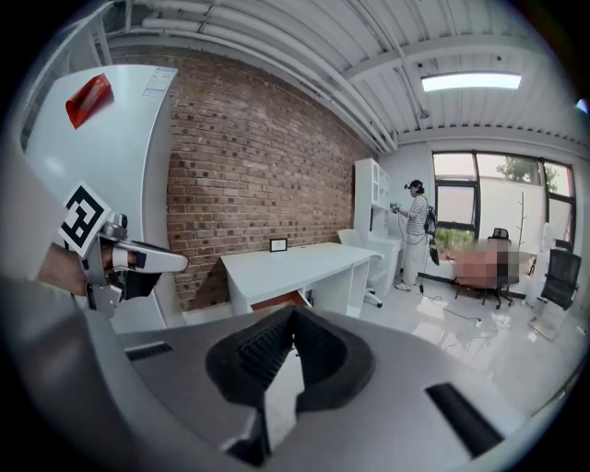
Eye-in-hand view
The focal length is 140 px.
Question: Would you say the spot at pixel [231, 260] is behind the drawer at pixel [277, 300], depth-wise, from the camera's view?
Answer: yes

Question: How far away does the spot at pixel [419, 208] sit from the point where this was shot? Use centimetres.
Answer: 150.5 centimetres

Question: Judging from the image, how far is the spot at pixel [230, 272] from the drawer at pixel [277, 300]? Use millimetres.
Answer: 310 millimetres

